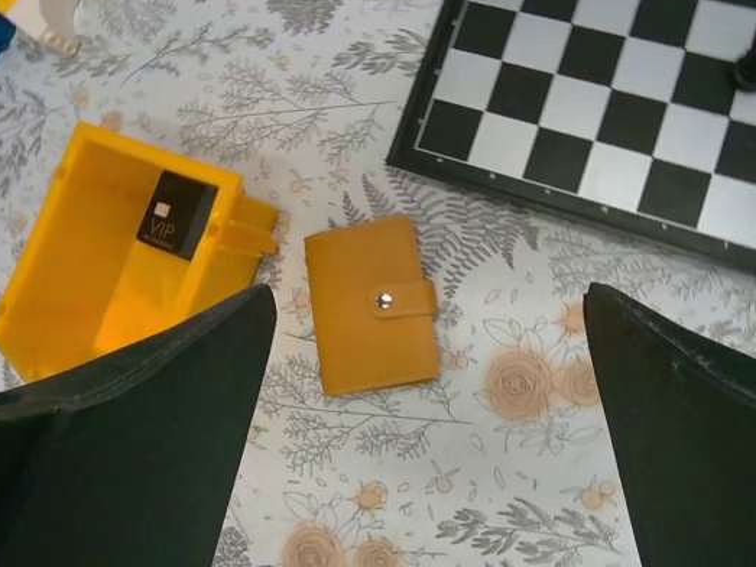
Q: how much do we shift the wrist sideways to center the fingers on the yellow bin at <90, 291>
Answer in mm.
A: left by 235 mm
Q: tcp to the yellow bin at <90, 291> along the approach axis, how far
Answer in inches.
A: 5.3 in
